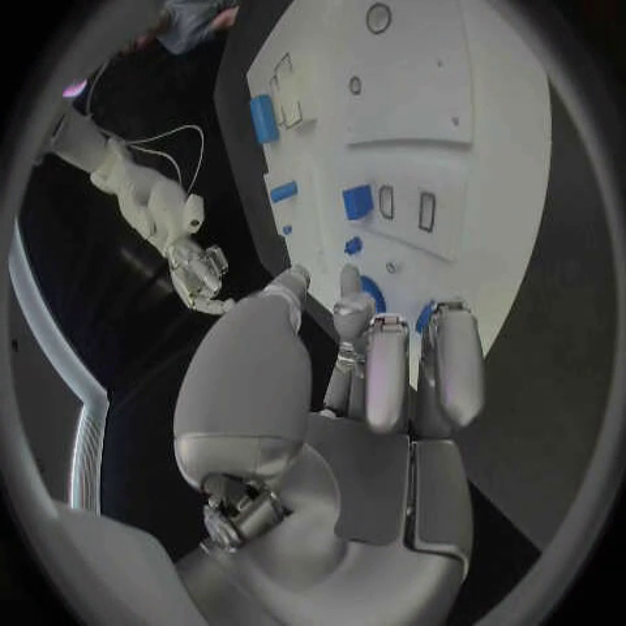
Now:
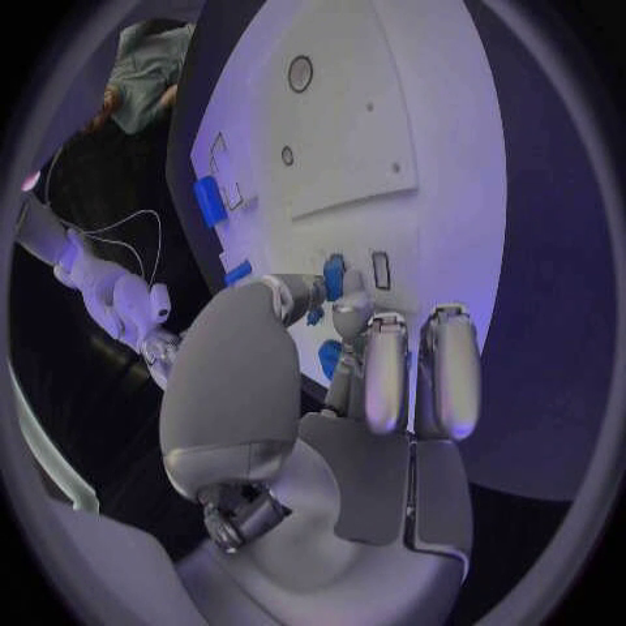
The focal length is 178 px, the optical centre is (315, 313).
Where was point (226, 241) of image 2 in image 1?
[272, 161]
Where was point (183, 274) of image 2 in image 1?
[221, 191]
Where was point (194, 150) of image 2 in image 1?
[251, 70]
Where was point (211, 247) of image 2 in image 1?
[256, 165]
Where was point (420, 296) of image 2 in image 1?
[458, 248]
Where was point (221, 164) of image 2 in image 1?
[283, 83]
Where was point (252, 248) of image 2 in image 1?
[301, 169]
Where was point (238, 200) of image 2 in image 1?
[296, 118]
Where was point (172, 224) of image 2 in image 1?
[216, 142]
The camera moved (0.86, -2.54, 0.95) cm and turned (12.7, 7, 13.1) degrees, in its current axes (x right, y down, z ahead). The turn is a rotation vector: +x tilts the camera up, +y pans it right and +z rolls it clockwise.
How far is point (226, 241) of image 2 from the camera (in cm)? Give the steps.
Same point in image 1: (272, 161)
Lens distortion: too large to triangulate
Depth by eye ~ 26.5 cm
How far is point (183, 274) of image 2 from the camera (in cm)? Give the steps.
Same point in image 1: (221, 191)
Lens distortion: too large to triangulate
Depth by eye ~ 46.0 cm
